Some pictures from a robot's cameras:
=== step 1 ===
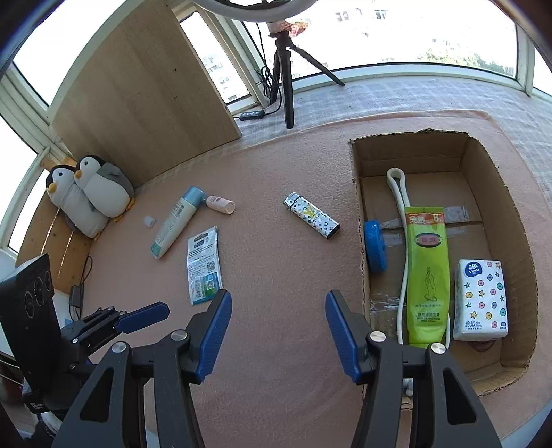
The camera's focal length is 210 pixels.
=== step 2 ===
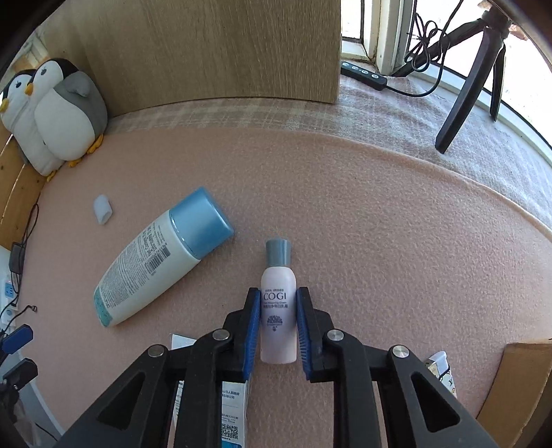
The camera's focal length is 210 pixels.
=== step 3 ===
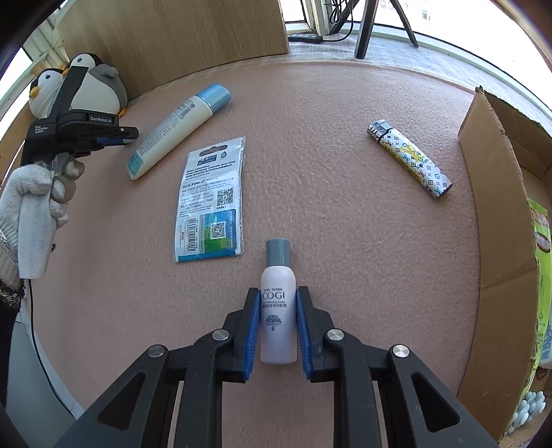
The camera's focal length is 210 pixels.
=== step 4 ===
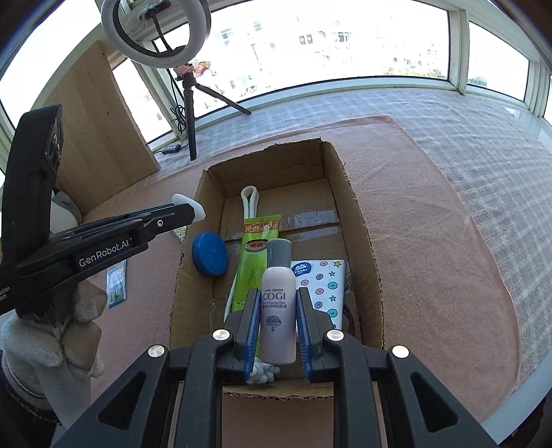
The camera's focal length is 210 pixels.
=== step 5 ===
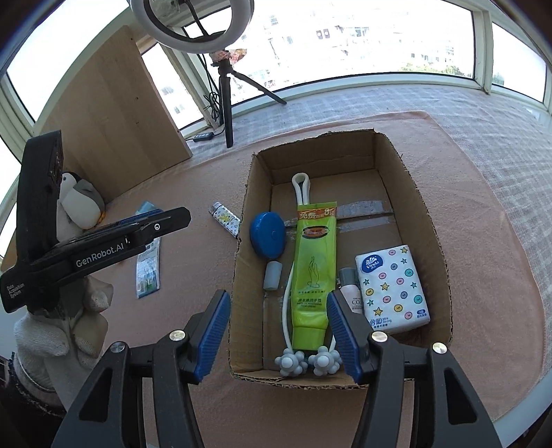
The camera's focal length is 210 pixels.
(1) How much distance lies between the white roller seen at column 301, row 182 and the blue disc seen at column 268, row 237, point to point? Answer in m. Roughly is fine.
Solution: 0.10 m
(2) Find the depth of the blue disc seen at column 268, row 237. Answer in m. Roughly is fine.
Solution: 0.22 m
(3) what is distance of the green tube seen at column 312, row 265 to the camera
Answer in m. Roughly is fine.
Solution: 0.20 m
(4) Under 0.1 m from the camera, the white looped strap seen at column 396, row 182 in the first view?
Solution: no
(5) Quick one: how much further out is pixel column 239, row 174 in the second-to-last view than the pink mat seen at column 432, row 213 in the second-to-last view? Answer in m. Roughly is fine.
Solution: 0.07 m
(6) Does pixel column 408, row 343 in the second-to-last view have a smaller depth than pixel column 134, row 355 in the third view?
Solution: no
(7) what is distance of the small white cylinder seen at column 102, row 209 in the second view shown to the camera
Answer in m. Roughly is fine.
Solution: 0.17 m
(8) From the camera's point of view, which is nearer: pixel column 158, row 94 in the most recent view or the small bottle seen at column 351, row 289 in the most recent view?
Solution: the small bottle seen at column 351, row 289 in the most recent view
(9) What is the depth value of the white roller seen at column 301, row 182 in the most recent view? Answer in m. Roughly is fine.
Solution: 0.29 m
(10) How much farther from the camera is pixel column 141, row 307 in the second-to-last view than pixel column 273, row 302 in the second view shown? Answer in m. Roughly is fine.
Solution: 0.14 m
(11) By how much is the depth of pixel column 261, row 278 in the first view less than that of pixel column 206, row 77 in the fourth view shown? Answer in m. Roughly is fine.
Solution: 0.21 m
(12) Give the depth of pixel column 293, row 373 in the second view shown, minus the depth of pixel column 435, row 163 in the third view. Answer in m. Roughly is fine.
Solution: -0.03 m
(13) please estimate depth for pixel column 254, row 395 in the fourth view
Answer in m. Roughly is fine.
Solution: 0.11 m
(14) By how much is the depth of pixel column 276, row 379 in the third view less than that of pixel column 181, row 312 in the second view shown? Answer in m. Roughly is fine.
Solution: 0.03 m
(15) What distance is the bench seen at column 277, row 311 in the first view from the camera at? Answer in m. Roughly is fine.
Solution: 0.22 m
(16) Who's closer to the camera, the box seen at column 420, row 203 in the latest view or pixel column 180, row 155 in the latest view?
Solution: the box seen at column 420, row 203 in the latest view
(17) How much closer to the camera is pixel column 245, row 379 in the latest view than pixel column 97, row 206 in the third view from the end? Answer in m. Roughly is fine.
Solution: 0.09 m
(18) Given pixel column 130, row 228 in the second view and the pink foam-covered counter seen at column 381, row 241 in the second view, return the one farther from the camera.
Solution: pixel column 130, row 228 in the second view
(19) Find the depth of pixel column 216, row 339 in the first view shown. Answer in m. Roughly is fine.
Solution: 0.08 m
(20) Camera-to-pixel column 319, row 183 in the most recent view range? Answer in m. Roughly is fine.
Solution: 0.29 m
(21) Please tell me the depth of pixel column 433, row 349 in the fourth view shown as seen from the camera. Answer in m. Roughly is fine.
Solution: 0.14 m
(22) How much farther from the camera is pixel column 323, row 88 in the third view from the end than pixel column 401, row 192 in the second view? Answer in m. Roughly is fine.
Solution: 0.06 m
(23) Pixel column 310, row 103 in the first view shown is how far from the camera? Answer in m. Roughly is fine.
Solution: 0.42 m
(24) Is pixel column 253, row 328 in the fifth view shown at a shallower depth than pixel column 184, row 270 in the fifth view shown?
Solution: yes
